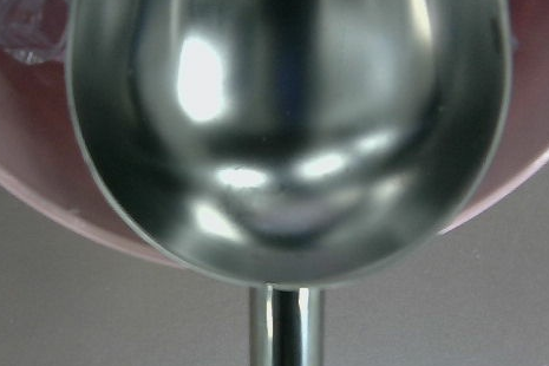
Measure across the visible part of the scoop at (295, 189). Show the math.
Physical size ≈ 8.1 cm
Edges: (103, 189), (472, 189)
Size in the image = 472 − 103 = 369 px
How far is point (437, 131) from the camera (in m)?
0.114
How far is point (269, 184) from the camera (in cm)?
11.0
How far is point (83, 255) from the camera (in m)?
0.233
